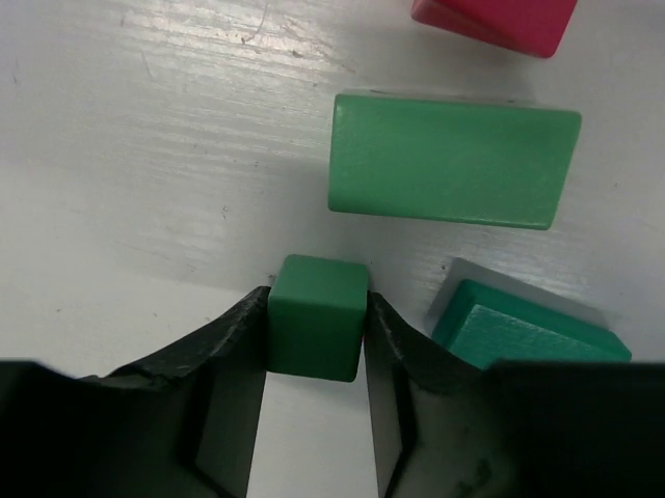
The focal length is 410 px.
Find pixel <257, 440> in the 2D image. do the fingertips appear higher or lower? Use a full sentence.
In the 2D image, the fingertips appear higher than pixel <257, 440>.
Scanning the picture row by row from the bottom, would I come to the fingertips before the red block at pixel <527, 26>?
Yes.
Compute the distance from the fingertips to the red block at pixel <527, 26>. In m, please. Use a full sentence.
The fingertips are 0.103 metres from the red block at pixel <527, 26>.
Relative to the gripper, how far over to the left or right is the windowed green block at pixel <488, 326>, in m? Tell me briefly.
0.058 metres to the right, more or less.
